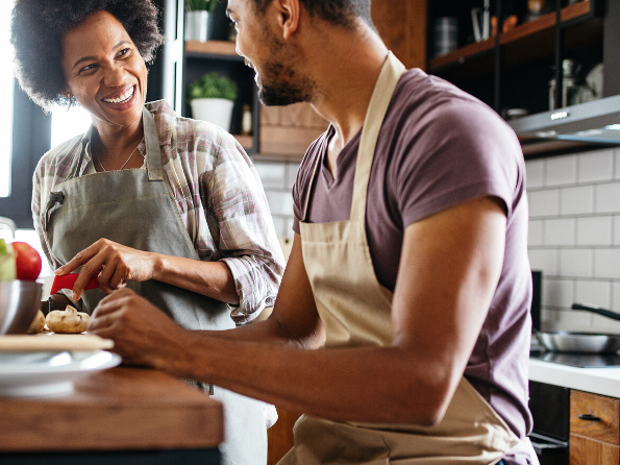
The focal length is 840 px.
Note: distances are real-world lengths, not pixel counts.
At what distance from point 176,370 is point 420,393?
27 cm

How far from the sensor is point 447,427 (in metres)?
1.10

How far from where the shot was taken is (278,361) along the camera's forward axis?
953 mm

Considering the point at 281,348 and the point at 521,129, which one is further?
the point at 521,129

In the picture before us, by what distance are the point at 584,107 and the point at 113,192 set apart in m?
1.48

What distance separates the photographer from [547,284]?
341 cm

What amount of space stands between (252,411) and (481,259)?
0.89 meters

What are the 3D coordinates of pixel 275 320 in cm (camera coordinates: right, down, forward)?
(-6, 15, 146)

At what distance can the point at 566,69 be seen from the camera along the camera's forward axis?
2914 millimetres

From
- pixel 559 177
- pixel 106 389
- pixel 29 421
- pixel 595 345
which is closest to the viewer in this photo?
pixel 29 421

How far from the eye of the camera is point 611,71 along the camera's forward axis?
2675mm

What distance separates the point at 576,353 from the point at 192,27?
1.88 metres

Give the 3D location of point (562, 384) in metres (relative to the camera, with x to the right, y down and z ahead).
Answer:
(0.69, 0.41, 2.38)

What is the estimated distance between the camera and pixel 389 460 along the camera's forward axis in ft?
3.69

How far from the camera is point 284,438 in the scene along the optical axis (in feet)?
9.86

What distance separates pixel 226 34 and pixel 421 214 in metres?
2.70

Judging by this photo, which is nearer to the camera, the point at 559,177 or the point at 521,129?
the point at 521,129

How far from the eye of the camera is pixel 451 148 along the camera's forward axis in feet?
3.36

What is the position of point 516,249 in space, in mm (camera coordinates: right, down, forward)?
(270, 22, 1134)

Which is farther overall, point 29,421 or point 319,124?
point 319,124

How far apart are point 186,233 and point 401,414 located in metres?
0.90

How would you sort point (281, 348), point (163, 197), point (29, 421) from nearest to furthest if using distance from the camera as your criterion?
point (29, 421) → point (281, 348) → point (163, 197)

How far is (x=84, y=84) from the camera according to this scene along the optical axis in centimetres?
183
